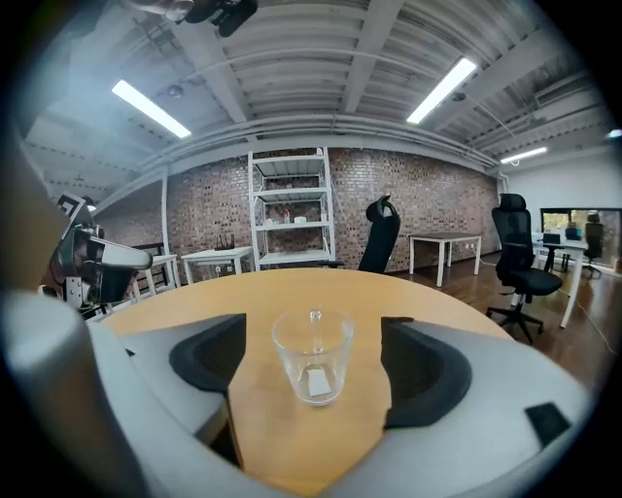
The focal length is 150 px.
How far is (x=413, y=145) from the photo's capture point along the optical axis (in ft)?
7.042

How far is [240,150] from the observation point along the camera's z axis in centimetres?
210.7

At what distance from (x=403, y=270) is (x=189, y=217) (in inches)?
158.41

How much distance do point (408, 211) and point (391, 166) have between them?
0.845 meters

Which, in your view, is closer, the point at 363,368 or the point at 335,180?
the point at 363,368

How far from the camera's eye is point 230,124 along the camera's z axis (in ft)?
6.016

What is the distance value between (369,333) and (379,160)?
108.65 inches

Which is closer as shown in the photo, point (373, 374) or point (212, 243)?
point (373, 374)

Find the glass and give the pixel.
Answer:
(313, 361)

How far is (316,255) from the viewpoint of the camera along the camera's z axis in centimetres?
183.9

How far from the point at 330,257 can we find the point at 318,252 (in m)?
0.352

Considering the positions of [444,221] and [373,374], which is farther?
[444,221]

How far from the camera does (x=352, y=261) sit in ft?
7.618

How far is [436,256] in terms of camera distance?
7.833ft

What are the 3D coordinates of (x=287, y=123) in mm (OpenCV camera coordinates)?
(-375, -1780, 1742)

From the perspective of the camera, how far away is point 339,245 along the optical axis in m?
2.298

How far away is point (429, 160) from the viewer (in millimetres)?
2211

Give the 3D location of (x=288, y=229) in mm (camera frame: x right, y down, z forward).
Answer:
(-388, -260, 2248)
